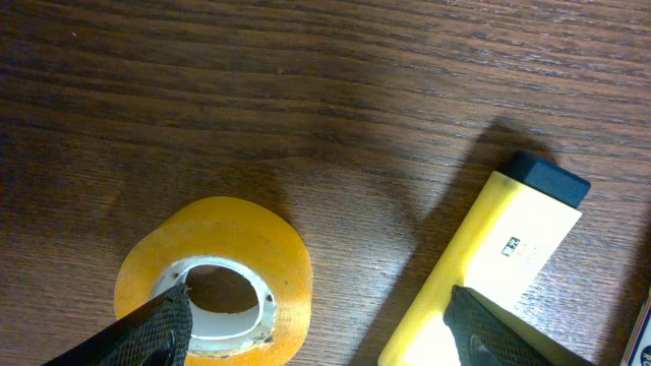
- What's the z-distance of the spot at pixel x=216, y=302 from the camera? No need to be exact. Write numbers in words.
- eleven centimetres
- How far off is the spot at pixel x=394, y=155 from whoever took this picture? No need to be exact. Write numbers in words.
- ten centimetres
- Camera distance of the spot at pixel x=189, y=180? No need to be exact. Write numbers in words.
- ten centimetres
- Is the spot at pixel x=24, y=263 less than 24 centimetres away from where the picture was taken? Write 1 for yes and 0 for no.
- 1
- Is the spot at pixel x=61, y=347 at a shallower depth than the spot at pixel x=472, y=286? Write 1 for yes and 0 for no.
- 0
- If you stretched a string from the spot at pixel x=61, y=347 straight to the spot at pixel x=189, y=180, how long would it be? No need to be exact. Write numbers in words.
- eight centimetres
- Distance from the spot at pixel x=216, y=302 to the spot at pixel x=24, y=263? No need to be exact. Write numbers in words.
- seven centimetres
